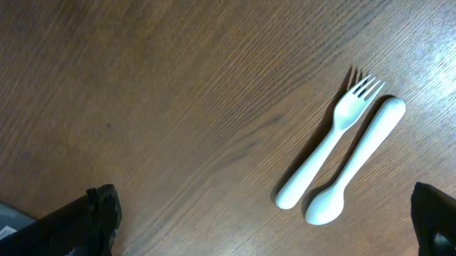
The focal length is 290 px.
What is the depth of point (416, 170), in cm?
28.4
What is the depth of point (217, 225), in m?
0.309
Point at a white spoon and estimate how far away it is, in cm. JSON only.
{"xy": [326, 204], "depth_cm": 29.0}
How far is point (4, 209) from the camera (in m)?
0.299
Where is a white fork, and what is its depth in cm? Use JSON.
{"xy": [350, 108], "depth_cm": 25.4}
